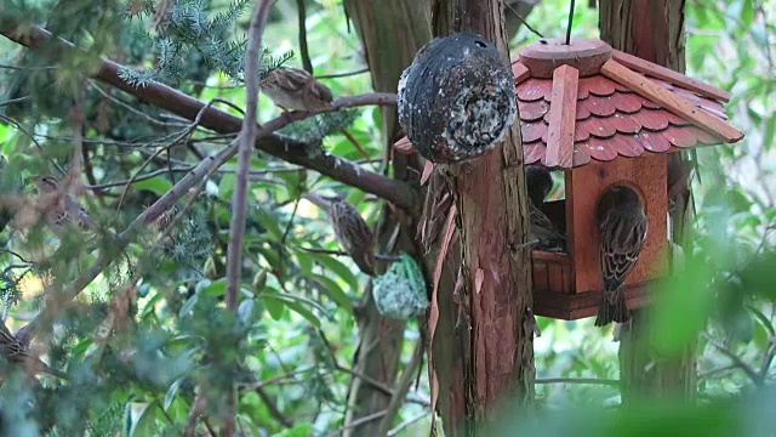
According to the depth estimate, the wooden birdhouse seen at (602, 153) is 1.32 m from the camera.
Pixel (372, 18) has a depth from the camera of 1.80 m.
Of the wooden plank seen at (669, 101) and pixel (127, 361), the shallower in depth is pixel (127, 361).
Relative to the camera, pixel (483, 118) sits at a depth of 1.21 m.
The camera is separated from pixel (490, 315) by 1.33 m.
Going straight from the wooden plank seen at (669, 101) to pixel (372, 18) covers 0.52 m.
